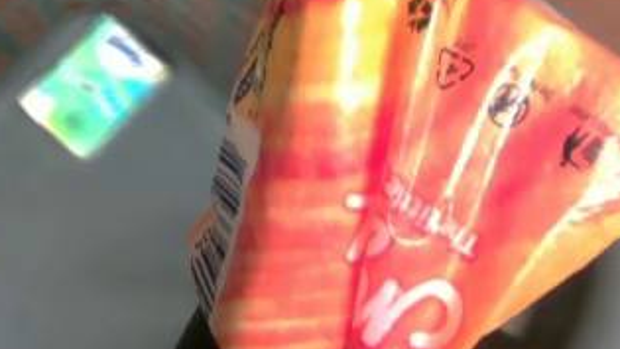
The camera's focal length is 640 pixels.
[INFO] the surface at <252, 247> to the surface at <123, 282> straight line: 34.1 cm
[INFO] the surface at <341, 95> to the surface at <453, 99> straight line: 1.3 cm
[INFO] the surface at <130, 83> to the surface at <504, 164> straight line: 35.3 cm
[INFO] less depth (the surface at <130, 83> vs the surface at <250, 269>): The surface at <250, 269>
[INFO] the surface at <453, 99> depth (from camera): 7.1 cm
